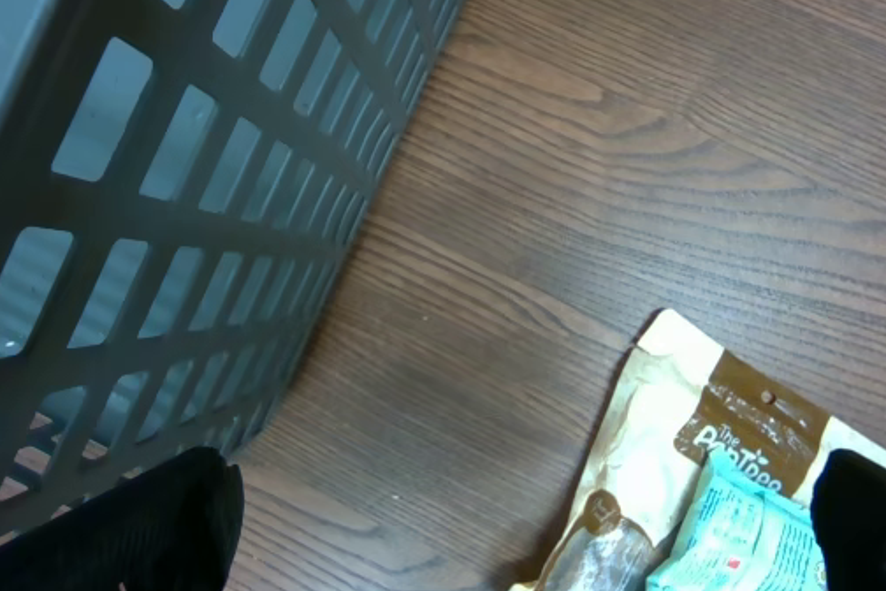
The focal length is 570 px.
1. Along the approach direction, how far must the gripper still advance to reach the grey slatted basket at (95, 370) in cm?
4.5
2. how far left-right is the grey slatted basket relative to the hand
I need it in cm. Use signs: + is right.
-10.1
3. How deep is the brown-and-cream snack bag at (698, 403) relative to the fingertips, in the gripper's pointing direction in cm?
17.8
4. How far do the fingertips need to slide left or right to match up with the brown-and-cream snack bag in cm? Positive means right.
10.4
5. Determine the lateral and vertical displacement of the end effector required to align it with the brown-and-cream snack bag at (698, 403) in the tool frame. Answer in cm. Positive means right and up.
10.4, -12.3
